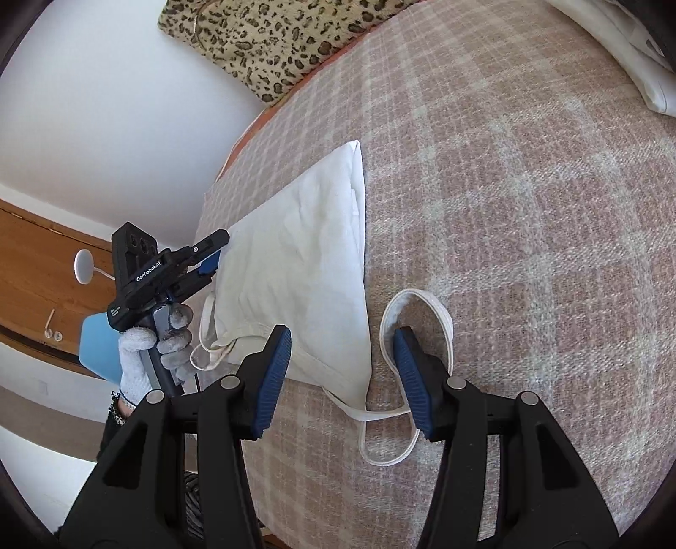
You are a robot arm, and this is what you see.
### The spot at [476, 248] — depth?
102 millimetres

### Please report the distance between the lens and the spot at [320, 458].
132 millimetres

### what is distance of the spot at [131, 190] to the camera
888 millimetres

